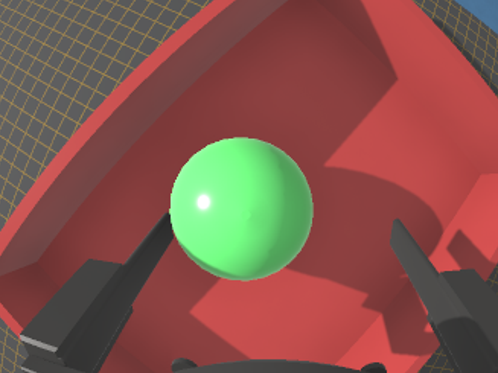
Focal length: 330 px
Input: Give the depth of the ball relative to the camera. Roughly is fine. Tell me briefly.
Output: The ball lies at roughly 12 centimetres from the camera.
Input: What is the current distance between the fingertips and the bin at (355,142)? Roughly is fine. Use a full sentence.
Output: Distance from the claw tips to the bin is estimated at 8 centimetres.
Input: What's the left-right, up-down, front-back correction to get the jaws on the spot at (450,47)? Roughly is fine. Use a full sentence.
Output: The hand-frame displacement from the fingertips to the spot at (450,47) is 9 centimetres to the right, 9 centimetres up and 3 centimetres forward.
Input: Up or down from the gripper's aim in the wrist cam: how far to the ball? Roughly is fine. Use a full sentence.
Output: In the gripper frame, the vertical correction needed to align with the ball is 2 centimetres up.
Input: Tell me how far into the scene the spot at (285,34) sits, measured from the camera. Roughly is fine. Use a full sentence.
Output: From the lens, the spot at (285,34) is about 20 centimetres away.
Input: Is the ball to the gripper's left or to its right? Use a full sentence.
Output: Compared with the jaws, the ball is off to the left.
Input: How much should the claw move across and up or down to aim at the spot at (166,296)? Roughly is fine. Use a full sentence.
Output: The in-plane displacement between the gripper axis and the spot at (166,296) amounts to 7 centimetres to the left and 5 centimetres down.
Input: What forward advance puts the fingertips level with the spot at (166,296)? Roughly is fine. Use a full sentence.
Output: Depth-wise, along the approach, the spot at (166,296) lies in front of the fingers by 1 centimetre.
